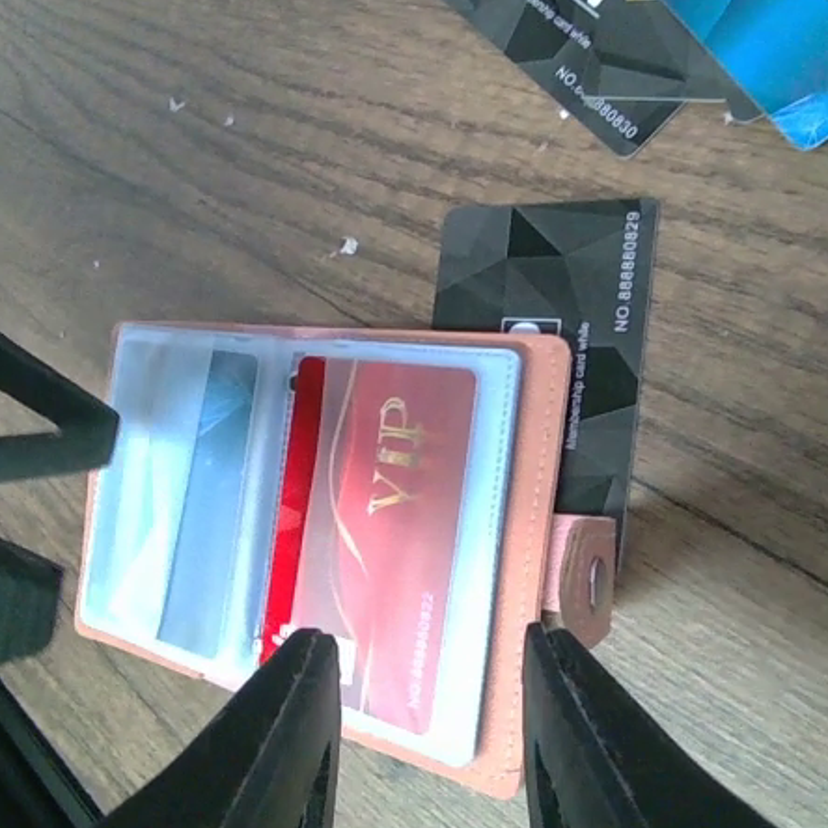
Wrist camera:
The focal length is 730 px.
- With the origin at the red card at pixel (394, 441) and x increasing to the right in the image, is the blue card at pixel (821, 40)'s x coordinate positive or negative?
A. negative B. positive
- B
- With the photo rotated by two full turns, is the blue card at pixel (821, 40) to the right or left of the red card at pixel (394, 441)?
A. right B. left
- A
